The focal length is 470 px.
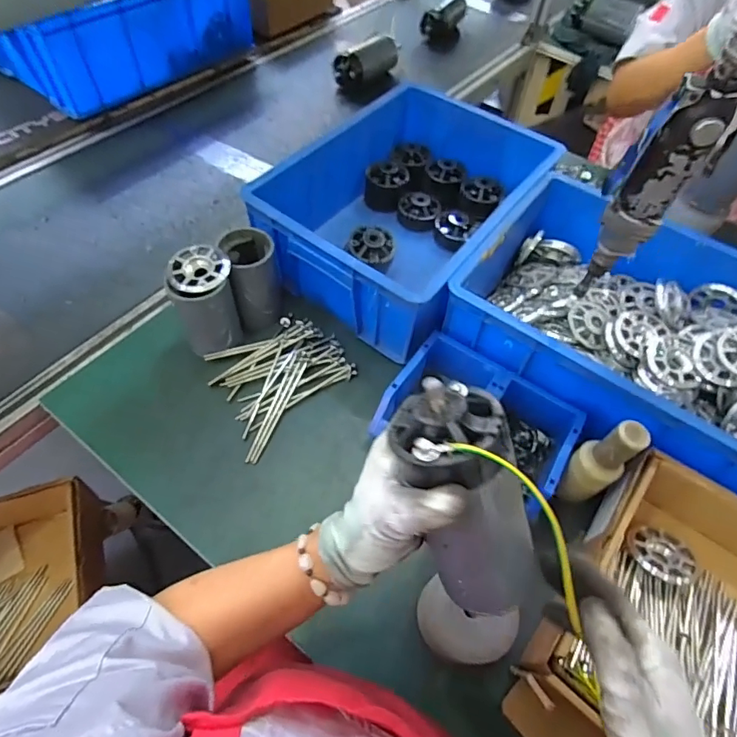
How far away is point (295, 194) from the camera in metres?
0.71

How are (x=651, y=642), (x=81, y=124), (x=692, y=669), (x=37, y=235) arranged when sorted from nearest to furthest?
(x=651, y=642) < (x=692, y=669) < (x=37, y=235) < (x=81, y=124)

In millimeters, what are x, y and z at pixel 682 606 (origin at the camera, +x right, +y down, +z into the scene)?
(326, 247, 493)

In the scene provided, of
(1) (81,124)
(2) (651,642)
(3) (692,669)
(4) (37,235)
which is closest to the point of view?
(2) (651,642)

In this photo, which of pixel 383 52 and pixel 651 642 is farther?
pixel 383 52

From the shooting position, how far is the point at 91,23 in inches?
33.35

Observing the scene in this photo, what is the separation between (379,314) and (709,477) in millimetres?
413

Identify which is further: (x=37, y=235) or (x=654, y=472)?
(x=37, y=235)

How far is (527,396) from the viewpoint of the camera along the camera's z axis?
62.0cm

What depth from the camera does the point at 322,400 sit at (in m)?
0.62

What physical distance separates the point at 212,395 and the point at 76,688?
39.9 centimetres

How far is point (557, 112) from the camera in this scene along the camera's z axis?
4.510ft

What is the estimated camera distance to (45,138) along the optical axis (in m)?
0.91

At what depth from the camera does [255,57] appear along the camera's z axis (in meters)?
1.16

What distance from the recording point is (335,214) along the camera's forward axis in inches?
31.55

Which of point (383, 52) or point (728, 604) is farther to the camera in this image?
point (383, 52)

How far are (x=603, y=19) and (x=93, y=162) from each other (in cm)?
132.4

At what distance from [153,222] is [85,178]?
17.4 centimetres

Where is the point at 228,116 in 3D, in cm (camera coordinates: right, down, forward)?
(-29.9, -53.9, 101.4)

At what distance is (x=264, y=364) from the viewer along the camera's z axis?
0.64 metres

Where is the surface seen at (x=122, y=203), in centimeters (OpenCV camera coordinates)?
(-43.3, -29.2, 83.7)

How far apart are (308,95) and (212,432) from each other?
85.7 centimetres

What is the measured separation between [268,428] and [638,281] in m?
0.57
